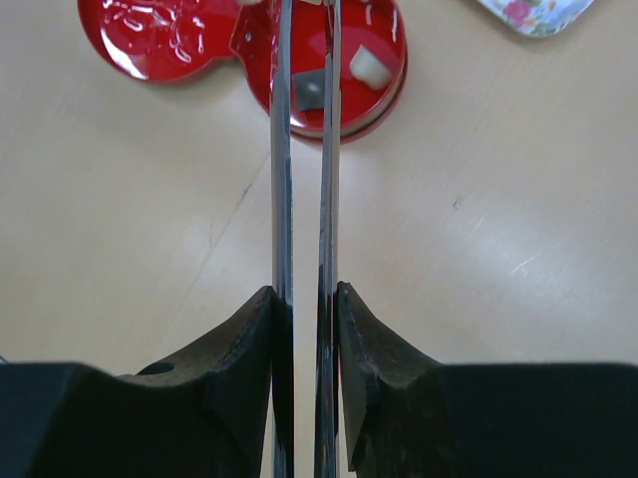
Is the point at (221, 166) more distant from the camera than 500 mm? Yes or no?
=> No.
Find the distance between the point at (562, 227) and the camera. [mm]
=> 259 mm.
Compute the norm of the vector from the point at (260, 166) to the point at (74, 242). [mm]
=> 186 mm.
